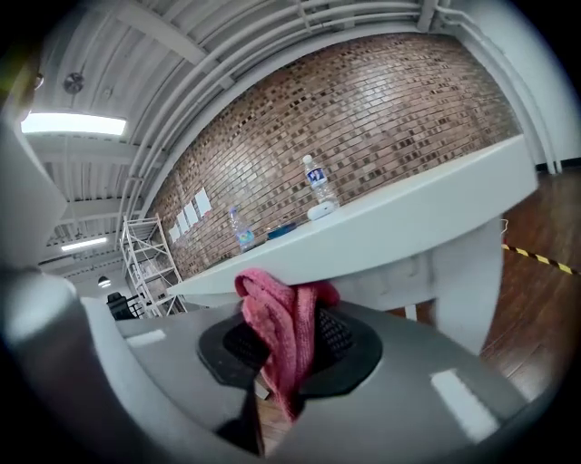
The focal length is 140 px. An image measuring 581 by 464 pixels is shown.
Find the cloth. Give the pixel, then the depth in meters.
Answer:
(283, 320), 0.084 meters

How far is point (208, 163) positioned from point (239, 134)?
0.491m

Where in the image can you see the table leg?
[457, 293]

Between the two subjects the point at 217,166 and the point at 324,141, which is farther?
the point at 217,166

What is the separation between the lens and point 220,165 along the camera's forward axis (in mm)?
1270

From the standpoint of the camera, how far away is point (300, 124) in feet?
3.238

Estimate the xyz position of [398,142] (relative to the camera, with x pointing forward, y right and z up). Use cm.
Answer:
(79.4, 80.7, 66.0)

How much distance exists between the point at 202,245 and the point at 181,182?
3.012 ft

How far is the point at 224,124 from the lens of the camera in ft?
3.905

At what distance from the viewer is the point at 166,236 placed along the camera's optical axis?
1.791 metres

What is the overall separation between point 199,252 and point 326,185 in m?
1.799

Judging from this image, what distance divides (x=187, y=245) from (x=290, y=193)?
1634mm

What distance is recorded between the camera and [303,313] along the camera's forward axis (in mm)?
85

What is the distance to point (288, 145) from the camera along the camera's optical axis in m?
1.047

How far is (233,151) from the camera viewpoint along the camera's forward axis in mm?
1201

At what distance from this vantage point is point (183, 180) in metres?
1.472

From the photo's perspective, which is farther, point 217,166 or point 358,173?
point 217,166

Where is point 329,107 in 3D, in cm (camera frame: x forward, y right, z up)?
(89.5, 29.1, 100.5)
